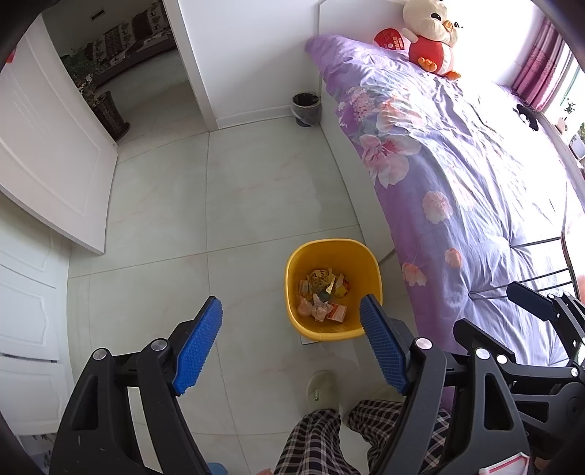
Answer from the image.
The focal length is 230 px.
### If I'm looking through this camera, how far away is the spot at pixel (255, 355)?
It's 0.757 m away.

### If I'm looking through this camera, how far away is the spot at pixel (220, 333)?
It's 0.789 m away.

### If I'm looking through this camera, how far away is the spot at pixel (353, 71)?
It's 0.595 m away.

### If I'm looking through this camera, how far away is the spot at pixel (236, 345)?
It's 0.773 m away.

